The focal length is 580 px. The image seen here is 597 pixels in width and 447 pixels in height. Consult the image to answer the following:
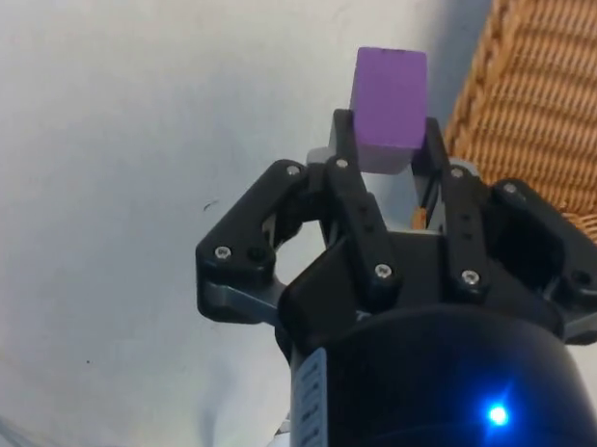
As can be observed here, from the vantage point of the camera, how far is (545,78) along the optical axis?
38.7 cm

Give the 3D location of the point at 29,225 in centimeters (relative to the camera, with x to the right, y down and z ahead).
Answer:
(-21.7, 0.2, 47.9)

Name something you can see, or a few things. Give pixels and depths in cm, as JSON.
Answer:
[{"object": "purple block", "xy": [389, 107], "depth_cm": 21.4}]

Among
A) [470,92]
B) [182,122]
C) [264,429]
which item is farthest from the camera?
[264,429]

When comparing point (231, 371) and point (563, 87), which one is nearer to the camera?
point (563, 87)

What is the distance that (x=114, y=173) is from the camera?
45.2 centimetres

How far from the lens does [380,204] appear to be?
1.501 ft

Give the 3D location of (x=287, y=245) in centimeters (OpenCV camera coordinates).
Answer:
(-0.9, 1.8, 48.0)

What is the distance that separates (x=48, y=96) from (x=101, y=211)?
9.6cm

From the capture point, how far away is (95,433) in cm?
60.5

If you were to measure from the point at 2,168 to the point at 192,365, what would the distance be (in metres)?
0.24

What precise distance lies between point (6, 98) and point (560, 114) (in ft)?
1.27

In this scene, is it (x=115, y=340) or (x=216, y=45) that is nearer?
(x=216, y=45)

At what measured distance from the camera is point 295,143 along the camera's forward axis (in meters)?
0.43

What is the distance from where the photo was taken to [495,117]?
15.77 inches

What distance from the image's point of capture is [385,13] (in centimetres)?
38.5

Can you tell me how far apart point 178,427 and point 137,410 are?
0.04 meters

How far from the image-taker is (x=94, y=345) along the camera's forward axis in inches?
21.39
